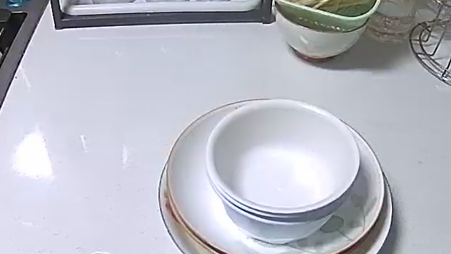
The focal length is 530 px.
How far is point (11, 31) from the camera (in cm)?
65.4
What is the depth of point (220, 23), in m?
0.682
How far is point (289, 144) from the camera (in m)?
0.463
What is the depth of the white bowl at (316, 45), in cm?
61.7
